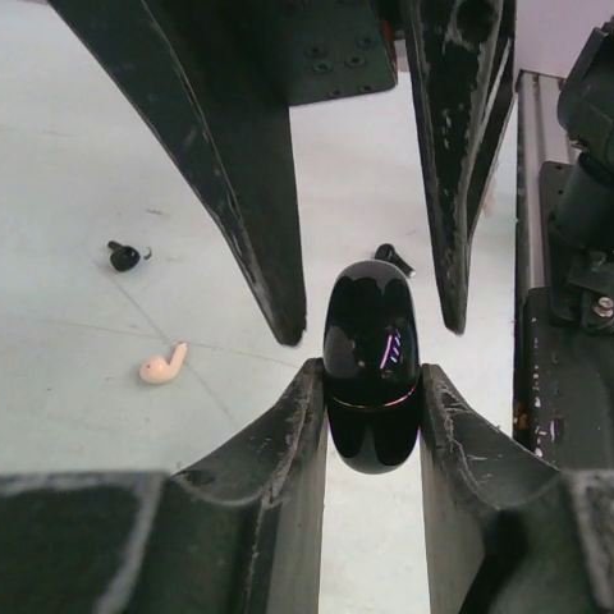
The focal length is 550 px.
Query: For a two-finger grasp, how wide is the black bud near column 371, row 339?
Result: 21 mm
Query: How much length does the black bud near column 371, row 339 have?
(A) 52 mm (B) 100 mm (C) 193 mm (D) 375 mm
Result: A
